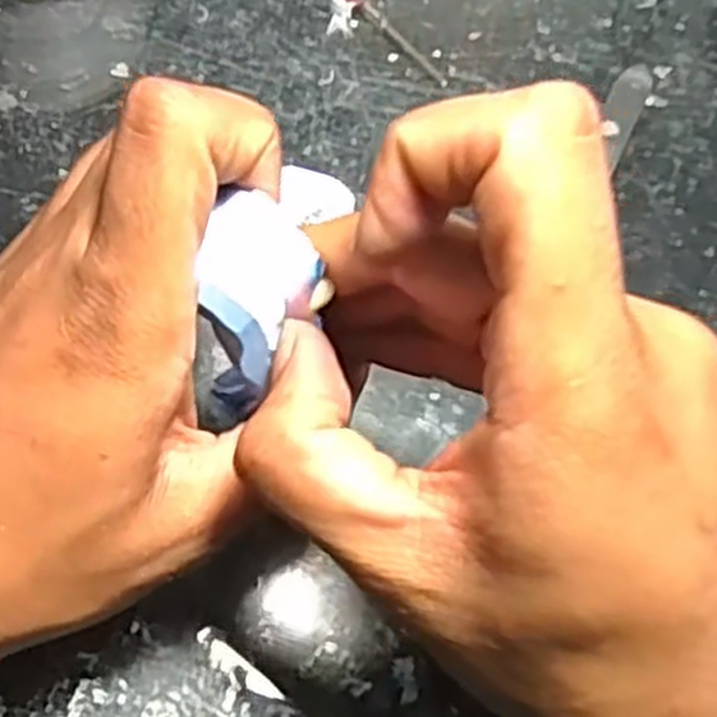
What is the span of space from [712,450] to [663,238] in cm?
18.4

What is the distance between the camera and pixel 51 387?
180 millimetres

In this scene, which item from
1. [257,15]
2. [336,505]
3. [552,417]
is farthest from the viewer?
[257,15]

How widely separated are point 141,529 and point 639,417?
101 millimetres

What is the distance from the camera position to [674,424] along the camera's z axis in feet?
0.527

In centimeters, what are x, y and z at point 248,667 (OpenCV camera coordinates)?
(-3.0, 8.1, 24.8)

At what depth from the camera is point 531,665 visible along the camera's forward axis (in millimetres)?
172

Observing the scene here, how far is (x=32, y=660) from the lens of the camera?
23.6 centimetres

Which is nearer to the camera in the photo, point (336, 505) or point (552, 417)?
point (552, 417)

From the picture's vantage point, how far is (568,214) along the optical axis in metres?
0.149

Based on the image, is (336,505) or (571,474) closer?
(571,474)

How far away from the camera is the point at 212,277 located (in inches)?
7.57

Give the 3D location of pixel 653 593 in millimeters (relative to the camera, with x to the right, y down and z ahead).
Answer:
(47, 38, 162)

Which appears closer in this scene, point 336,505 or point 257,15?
point 336,505

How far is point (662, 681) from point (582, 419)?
5.2 cm

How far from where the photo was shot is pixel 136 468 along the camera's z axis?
0.615 feet

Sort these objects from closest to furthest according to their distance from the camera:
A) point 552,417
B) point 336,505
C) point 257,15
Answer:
point 552,417
point 336,505
point 257,15

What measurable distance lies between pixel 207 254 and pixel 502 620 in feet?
0.295

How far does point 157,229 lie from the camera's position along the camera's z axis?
0.174 metres

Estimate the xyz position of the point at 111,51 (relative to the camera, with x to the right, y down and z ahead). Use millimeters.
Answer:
(-90, -111, 331)

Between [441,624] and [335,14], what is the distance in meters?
0.251

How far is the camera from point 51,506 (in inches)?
7.13

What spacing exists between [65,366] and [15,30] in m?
0.205
